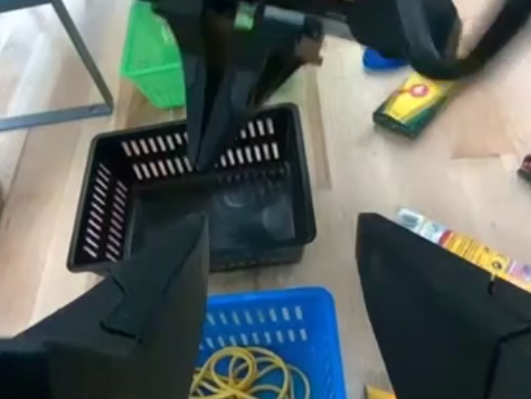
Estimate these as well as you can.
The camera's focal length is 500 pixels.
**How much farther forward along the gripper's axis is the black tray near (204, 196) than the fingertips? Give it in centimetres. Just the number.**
25.3

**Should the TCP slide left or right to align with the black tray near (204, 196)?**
left

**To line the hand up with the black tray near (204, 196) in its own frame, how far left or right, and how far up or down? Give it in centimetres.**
3.9 left, 11.3 down

